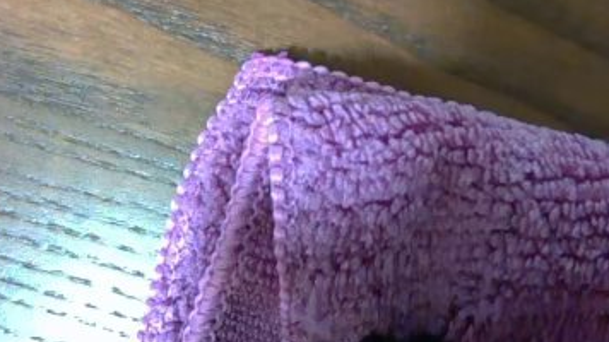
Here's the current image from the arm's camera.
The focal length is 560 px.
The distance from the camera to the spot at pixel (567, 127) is 9.5 centimetres.
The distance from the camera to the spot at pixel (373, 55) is 9.5 centimetres.
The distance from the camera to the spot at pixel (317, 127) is 8.6 centimetres.
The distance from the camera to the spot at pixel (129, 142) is 9.7 centimetres.
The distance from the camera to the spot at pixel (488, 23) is 9.4 centimetres.
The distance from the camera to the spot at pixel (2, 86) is 9.7 centimetres.
